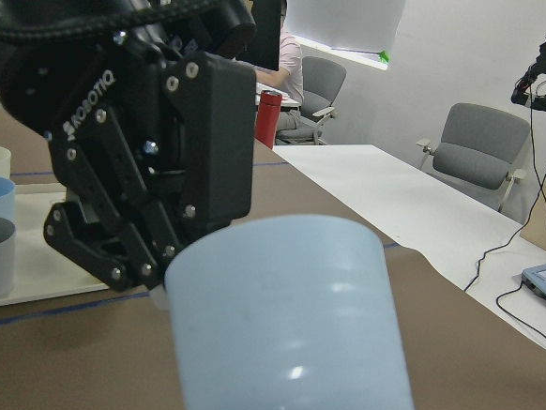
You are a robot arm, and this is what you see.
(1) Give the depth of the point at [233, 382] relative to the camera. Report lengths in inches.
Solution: 4.9 in
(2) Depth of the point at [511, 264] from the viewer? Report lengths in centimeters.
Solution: 106.4 cm
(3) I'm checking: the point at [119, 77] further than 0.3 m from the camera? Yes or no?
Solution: No
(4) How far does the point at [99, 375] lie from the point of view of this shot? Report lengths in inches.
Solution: 17.7 in
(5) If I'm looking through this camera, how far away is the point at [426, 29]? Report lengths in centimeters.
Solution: 292.6 cm
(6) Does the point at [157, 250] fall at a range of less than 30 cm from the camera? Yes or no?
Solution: Yes
